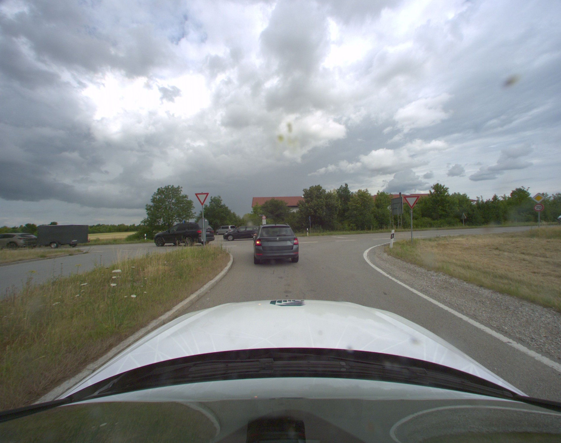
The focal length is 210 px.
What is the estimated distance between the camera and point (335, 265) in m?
7.20

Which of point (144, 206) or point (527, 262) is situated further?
point (144, 206)

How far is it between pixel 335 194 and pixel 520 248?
113 feet

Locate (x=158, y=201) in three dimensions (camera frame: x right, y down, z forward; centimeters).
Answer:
(-1996, -290, 3339)

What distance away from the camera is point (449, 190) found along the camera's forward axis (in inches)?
1533

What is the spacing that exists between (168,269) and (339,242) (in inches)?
446

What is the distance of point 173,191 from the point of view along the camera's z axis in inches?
1379

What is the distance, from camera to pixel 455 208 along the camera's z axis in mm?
38554

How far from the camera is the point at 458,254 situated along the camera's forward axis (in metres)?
8.74

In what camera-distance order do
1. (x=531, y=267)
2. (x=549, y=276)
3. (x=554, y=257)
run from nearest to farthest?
1. (x=549, y=276)
2. (x=531, y=267)
3. (x=554, y=257)

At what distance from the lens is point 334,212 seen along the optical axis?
3566cm

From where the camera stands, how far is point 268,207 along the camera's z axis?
42339 mm

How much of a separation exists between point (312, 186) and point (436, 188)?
23471 mm

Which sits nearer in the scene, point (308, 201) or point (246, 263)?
point (246, 263)

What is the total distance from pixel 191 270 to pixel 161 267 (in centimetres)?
83

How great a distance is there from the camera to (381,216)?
118 feet

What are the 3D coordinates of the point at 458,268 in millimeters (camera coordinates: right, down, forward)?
(5162, 1403, 6215)

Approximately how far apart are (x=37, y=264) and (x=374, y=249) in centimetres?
1575

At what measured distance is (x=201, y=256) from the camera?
8.36 m

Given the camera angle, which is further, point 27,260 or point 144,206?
point 144,206

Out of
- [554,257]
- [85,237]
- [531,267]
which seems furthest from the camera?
[85,237]

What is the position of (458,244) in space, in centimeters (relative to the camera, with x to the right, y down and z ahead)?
(945, 130, 1137)

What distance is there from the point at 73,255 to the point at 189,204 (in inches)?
897
